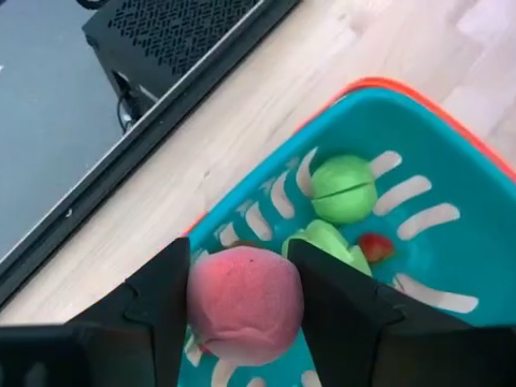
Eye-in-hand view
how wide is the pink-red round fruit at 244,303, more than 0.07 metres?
no
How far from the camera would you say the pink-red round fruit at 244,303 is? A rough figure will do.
8 centimetres
